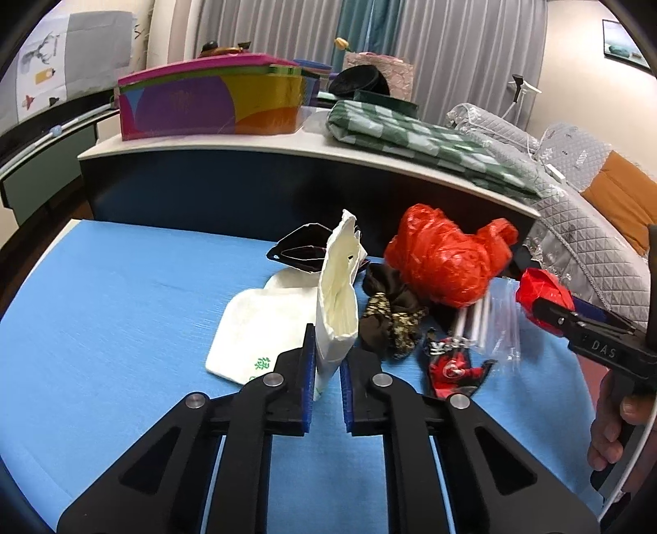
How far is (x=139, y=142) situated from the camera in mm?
202

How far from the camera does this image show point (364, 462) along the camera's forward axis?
11.9cm

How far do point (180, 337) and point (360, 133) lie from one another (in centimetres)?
22.9

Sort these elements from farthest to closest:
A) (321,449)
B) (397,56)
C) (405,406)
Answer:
(397,56), (321,449), (405,406)

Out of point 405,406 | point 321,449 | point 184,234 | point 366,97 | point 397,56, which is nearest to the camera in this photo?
point 405,406

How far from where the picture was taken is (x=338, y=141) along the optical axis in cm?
23.0

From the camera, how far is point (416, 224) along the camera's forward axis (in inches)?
7.17

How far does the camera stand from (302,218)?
0.240m

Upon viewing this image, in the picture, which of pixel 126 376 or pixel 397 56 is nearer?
pixel 126 376

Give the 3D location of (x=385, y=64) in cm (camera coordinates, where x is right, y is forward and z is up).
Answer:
(16.1, 53.4, 57.9)

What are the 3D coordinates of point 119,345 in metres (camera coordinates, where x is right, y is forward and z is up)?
(-0.164, 0.141, -0.061)

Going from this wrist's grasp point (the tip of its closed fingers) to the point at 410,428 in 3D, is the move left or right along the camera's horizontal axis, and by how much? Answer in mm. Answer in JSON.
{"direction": "right", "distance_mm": 22}

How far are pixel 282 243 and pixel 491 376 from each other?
8.35 inches

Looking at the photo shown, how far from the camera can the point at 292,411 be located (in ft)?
0.222

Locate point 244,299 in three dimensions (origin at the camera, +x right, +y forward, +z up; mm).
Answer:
(-66, 188, -24)

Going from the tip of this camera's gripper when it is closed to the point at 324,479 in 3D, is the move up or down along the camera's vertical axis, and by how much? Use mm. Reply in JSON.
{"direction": "down", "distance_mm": 88}

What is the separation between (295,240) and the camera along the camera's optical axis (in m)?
0.193

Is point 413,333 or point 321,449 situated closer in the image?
point 321,449

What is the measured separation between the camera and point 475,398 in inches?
6.17

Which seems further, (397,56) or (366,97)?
(397,56)

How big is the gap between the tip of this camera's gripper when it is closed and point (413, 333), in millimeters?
71

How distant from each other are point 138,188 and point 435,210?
30.9 centimetres

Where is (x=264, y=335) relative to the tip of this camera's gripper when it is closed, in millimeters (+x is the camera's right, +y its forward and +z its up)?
(-45, 38, -13)

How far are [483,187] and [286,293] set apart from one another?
22.1cm

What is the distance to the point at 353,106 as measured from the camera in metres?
0.357

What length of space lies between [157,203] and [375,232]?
0.244 metres
